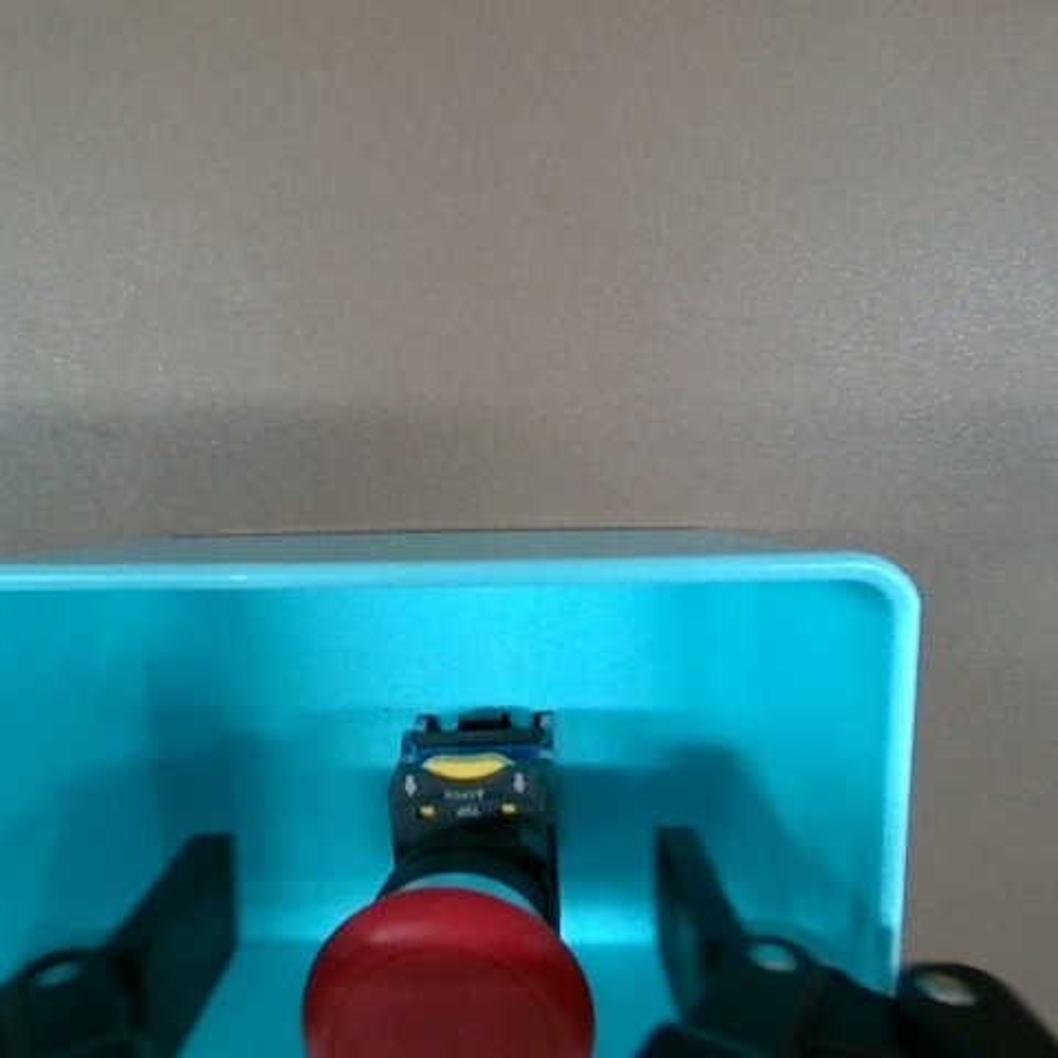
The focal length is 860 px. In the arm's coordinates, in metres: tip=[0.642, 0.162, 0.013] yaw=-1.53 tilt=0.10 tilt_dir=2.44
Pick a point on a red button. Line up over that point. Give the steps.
Red button: at (450, 997)
Spot straight below the gripper: (460, 805)
Error right in the picture ~ 0.009 m
Error up in the picture ~ 0.016 m (measured in the arm's xy plane; from this camera angle, the point appears below the landing spot)
Picture right, in the arm's axes = (cos(yaw), sin(yaw)) = (cos(-1.53), sin(-1.53)) = (0.041, -0.999)
Picture up, in the arm's axes = (-sin(yaw), cos(yaw)) = (0.999, 0.041)
Move = error right * picture right + error up * picture up = 0.009 * (0.041, -0.999) + 0.016 * (0.999, 0.041) = (0.016, -0.008) m
Target = tip + move = (0.642, 0.162) + (0.016, -0.008) = (0.658, 0.154) m
Distance to move = sqrt(0.016**2 + (-0.008)**2) = 0.018 m
Lined up before the move (within 0.02 m)? 0.018 < 0.02, so yes
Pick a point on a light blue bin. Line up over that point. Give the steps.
Light blue bin: at (54, 706)
Spot straight below the gripper: (460, 805)
Error right in the picture ~ -0.073 m
Error up in the picture ~ 0.033 m
Picture right, in the arm's axes = (cos(yaw), sin(yaw)) = (cos(-1.53), sin(-1.53)) = (0.041, -0.999)
Picture up, in the arm's axes = (-sin(yaw), cos(yaw)) = (0.999, 0.041)
Move = error right * picture right + error up * picture up = -0.073 * (0.041, -0.999) + 0.033 * (0.999, 0.041) = (0.030, 0.074) m
Target = tip + move = (0.642, 0.162) + (0.030, 0.074) = (0.672, 0.236) m
Distance to move = sqrt(0.030**2 + 0.074**2) = 0.080 m
Lined up before the move (within 0.02 m)? 0.080 >= 0.02, so no
